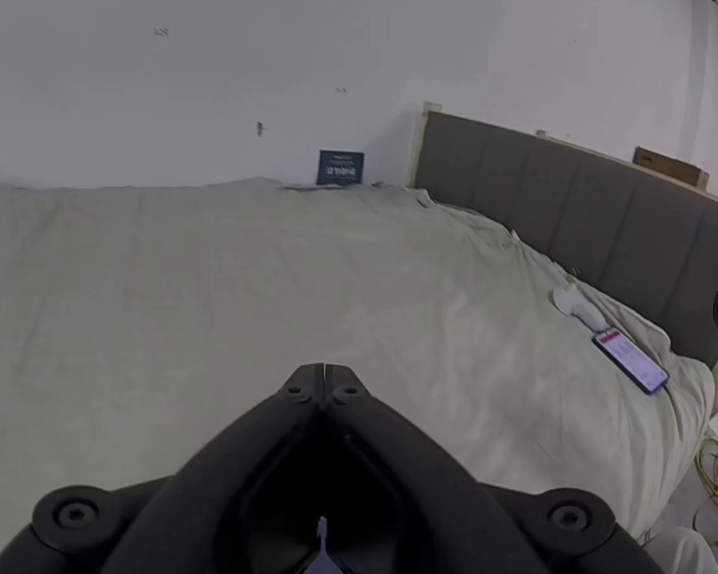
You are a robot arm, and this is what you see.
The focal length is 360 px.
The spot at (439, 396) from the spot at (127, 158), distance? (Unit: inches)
~41.7 in
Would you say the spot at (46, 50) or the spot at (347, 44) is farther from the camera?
the spot at (347, 44)
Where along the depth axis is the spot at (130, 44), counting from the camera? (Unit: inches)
~28.3 in
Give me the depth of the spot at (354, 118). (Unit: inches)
~46.1 in
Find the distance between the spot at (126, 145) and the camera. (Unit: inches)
~34.5 in
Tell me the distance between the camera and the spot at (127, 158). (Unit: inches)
~35.4 in
